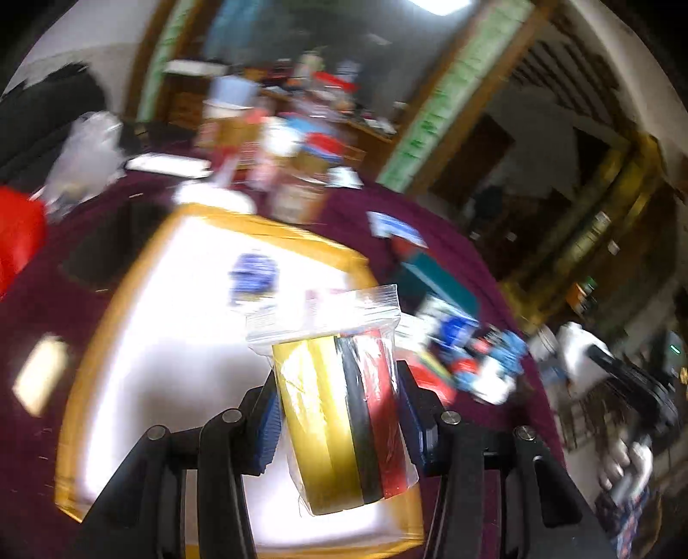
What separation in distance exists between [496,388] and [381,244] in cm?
31.5

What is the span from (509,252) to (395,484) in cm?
357.4

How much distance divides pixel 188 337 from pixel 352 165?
3.991 feet

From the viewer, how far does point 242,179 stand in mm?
378

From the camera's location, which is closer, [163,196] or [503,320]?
[163,196]

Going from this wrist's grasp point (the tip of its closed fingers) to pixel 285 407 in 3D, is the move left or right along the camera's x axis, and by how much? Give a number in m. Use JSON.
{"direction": "left", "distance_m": 0.019}

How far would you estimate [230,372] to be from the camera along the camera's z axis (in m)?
0.196

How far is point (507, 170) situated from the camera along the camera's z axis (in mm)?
3801

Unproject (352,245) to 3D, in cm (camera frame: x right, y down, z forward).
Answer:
(2.1, -8.3, 42.6)

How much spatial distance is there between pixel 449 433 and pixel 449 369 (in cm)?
28.5

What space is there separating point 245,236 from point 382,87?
50.51 inches

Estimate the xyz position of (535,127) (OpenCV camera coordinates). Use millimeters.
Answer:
(3418, -2938, 2933)

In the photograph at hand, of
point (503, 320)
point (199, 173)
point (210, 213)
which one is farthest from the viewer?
point (503, 320)

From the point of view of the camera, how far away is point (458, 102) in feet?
3.353

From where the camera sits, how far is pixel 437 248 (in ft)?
2.028

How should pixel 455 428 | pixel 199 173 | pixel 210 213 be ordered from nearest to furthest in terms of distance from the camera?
1. pixel 455 428
2. pixel 210 213
3. pixel 199 173

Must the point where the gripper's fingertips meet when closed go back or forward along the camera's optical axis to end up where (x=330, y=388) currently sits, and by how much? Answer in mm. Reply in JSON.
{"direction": "back", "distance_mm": 38}

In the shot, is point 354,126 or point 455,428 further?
point 354,126

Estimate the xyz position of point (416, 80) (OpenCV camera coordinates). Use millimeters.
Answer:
(386, -1092, 963)

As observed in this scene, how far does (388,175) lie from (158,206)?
134.4 cm

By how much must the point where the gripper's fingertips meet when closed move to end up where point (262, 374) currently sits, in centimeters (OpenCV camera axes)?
(-6.4, 3.1, 7.9)

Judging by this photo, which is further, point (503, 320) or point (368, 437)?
point (503, 320)

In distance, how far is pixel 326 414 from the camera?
90mm

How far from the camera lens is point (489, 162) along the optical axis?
12.799 feet

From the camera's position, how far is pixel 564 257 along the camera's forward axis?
5.226 feet

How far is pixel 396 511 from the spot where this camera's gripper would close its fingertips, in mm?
133

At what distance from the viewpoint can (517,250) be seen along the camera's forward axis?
9.279 ft
